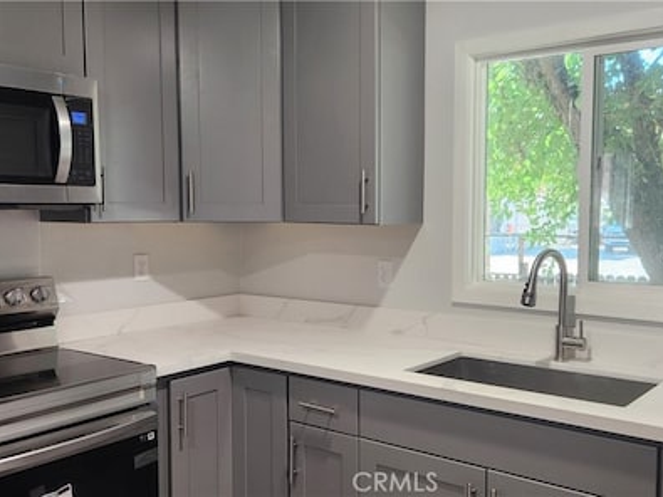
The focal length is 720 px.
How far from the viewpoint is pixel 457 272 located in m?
2.58

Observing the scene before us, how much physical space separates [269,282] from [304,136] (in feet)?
2.67

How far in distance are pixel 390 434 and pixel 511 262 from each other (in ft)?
2.69

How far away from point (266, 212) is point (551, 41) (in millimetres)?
1157

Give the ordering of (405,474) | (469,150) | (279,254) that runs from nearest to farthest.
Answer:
(405,474)
(469,150)
(279,254)

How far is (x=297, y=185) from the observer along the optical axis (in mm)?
2639

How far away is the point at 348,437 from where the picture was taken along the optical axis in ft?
7.12

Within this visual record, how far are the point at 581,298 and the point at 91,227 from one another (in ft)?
5.72

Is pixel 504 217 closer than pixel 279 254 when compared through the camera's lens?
Yes

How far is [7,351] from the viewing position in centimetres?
237

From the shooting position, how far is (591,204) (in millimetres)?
2315

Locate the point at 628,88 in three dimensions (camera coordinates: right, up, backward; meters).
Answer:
(0.94, 0.51, -2.24)

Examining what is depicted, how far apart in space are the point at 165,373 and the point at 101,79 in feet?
3.11

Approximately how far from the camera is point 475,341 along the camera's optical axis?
8.31 ft

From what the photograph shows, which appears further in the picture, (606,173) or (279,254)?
(279,254)

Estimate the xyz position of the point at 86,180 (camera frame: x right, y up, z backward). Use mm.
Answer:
(-738, 205, -2232)

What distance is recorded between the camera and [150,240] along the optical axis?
2881 millimetres

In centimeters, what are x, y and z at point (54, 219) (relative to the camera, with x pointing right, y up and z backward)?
(-92, 10, -247)

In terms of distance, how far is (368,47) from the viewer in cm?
242

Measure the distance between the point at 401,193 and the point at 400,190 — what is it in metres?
0.02

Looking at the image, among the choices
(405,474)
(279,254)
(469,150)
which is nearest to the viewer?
(405,474)

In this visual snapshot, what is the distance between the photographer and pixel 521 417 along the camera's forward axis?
180cm

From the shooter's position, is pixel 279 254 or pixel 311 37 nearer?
pixel 311 37
